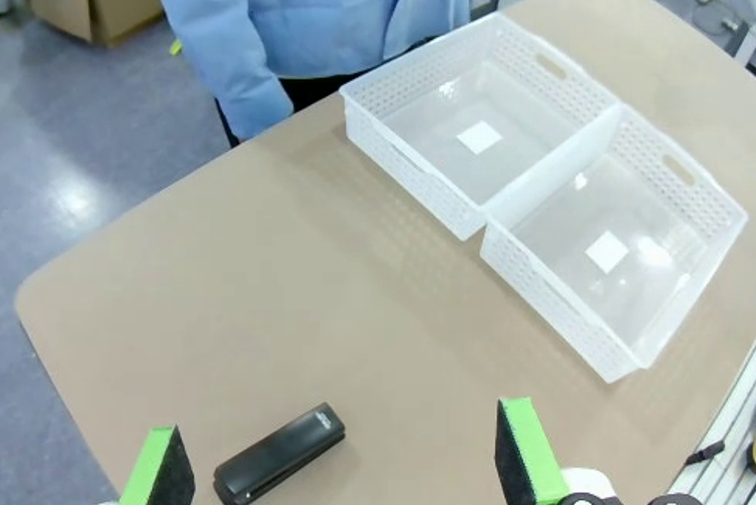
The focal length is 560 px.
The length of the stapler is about 118mm.
